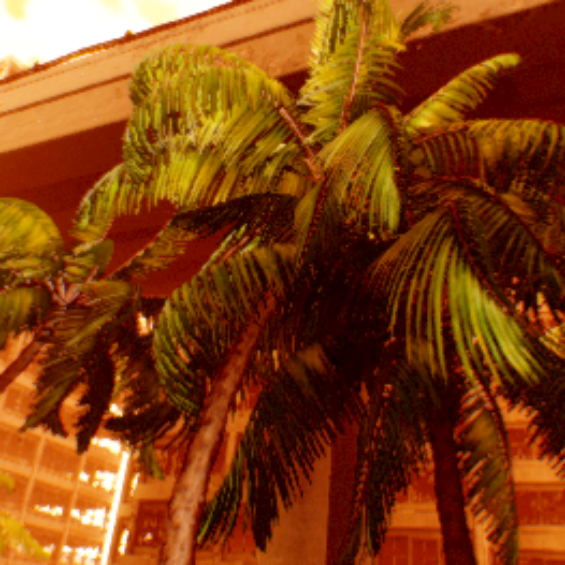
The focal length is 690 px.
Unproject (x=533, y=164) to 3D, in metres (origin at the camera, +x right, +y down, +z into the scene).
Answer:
(2.87, -1.40, 7.80)

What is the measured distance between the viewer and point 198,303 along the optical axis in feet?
23.5

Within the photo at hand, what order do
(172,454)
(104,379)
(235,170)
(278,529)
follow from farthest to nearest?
(172,454) → (278,529) → (104,379) → (235,170)

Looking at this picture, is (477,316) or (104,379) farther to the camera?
(104,379)

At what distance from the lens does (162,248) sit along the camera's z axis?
493 inches

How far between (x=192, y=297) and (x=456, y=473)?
3.55m

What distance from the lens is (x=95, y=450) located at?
201ft

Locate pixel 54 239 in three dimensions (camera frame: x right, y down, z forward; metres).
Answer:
(-3.73, -0.78, 11.17)

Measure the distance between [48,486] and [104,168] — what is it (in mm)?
41548

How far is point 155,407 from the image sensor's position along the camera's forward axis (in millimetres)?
10368

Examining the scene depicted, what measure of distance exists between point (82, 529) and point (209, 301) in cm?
5778

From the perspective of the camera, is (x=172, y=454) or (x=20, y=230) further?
(x=172, y=454)

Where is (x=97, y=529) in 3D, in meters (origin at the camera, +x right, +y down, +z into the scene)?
(-15.54, 19.95, 61.15)

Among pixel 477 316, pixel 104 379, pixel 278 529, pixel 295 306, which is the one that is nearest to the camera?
pixel 477 316

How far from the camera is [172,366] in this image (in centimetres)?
706

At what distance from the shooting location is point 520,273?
7.13 meters

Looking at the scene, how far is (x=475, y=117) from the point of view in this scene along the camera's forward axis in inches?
718

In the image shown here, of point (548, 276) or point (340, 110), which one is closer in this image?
point (548, 276)

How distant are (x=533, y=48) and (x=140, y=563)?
2791cm

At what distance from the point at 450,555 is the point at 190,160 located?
5.89 m

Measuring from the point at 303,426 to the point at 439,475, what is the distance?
1.73 metres

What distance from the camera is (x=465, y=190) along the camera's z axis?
814 cm

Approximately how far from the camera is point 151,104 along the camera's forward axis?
710cm
